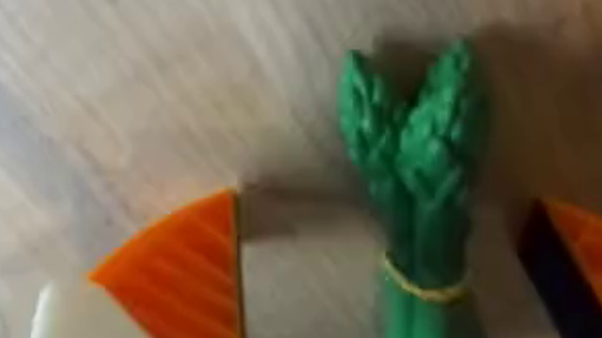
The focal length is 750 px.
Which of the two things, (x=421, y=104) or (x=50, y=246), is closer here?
(x=421, y=104)

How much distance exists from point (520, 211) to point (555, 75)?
0.04 metres

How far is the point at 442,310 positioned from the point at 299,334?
0.150 ft

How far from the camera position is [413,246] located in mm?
184

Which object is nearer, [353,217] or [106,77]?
[106,77]

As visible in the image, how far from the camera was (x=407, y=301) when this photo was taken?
0.19 m

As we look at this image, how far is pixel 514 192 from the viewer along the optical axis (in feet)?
0.67

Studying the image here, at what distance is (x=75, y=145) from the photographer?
182 mm

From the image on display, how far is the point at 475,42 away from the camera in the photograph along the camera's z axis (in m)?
0.18

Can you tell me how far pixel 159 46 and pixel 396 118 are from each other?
5.7 cm

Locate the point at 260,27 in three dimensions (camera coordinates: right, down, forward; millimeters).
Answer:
(-10, -32, 176)

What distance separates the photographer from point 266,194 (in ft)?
0.64

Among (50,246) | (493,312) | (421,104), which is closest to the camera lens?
(421,104)

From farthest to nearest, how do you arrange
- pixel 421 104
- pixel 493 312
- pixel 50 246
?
pixel 493 312, pixel 50 246, pixel 421 104

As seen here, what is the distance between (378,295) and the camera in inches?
8.33

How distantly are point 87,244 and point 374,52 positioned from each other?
0.287ft

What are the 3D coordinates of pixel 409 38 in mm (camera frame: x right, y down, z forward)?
(24, -30, 182)

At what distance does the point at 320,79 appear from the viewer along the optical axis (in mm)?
183

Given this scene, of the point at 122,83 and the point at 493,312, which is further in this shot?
the point at 493,312

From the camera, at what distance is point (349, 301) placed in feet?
0.69

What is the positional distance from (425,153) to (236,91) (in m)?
0.05

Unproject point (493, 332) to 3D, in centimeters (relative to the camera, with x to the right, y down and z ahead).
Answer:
(5.5, 4.7, 22.2)

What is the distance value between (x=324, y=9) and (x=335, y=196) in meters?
0.05
